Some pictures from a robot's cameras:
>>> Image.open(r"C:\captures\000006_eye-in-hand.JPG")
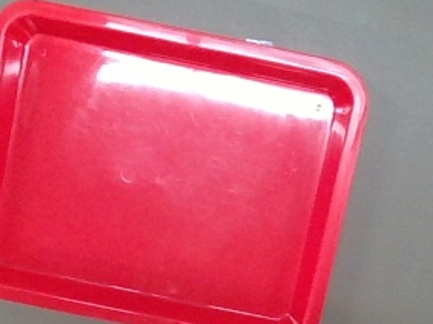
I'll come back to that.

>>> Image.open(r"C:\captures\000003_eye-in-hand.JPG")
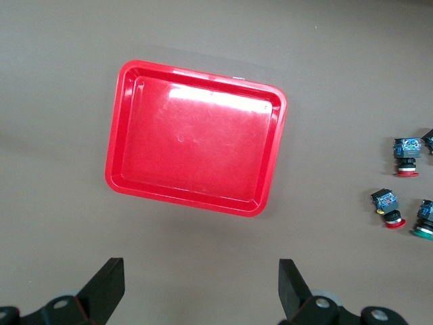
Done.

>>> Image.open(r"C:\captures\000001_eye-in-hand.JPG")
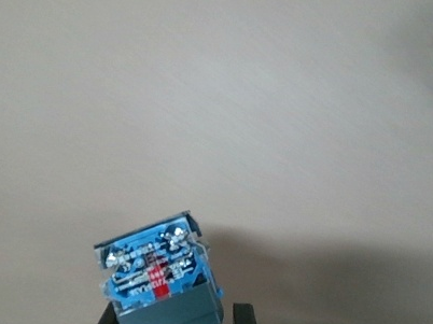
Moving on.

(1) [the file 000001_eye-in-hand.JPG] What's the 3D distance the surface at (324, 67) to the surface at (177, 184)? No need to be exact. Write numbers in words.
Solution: nine centimetres
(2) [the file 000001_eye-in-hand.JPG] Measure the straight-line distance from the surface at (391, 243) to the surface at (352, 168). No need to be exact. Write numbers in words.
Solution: four centimetres
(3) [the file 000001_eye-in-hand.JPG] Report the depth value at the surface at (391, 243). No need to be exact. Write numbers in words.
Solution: nineteen centimetres
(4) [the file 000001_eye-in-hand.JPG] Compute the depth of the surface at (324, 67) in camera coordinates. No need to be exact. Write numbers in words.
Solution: twenty centimetres
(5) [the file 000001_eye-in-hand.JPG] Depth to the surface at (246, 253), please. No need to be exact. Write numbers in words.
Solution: twenty centimetres
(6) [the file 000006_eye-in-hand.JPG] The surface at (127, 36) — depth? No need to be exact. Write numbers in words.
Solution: fifty-two centimetres
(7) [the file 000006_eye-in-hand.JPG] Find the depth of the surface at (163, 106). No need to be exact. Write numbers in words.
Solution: fifty-four centimetres
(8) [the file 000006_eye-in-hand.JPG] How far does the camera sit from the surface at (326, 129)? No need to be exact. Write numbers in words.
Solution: fifty-five centimetres
